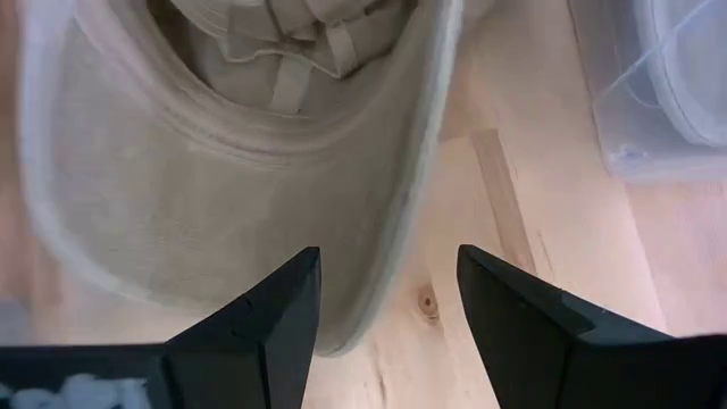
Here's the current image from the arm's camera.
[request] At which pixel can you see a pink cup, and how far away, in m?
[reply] I can't answer that: there isn't a pink cup in the photo.
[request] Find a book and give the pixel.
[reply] I can't spot any book.
